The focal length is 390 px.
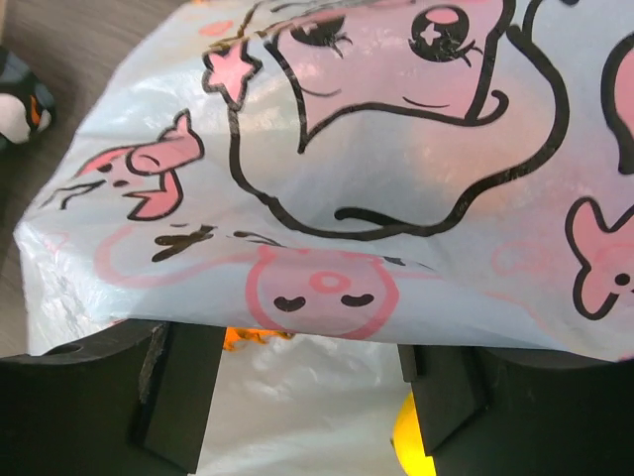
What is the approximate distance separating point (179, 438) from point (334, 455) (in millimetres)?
236

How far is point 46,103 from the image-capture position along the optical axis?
1.054 ft

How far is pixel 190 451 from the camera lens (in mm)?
106

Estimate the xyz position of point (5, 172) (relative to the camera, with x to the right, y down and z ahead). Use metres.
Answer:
(-0.327, -0.068, 0.400)

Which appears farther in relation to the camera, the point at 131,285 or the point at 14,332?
the point at 14,332

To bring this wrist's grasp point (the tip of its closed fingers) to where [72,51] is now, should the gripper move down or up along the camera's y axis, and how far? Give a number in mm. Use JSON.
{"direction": "up", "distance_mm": 189}

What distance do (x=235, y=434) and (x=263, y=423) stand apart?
32 millimetres

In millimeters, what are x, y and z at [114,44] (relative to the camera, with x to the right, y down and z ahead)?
(-178, -168, 334)

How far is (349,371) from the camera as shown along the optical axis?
0.287 meters

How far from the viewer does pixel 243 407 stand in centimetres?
32.3

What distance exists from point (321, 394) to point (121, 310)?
0.756 feet

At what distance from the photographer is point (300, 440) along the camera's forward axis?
0.307 meters

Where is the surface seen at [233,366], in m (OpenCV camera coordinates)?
(-0.071, 0.108, 0.323)

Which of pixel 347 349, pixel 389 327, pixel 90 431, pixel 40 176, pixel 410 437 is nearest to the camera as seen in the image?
pixel 90 431

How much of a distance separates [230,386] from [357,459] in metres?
0.117

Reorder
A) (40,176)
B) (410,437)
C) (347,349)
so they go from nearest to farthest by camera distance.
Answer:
(410,437) < (347,349) < (40,176)

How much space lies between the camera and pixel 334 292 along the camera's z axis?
0.090 m

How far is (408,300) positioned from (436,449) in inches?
1.76

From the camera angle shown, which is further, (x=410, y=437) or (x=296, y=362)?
(x=296, y=362)

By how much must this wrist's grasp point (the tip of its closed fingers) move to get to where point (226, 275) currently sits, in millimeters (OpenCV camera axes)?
(-20, -9, -53)

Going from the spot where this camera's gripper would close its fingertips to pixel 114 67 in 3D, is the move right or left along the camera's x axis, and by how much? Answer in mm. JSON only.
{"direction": "left", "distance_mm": 176}

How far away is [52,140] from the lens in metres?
0.371

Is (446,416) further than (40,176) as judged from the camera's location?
No

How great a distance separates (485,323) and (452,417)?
24 millimetres

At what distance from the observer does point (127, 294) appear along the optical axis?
9.7 centimetres

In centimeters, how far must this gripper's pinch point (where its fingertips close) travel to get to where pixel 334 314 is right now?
6.0

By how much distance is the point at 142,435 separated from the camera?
77 mm
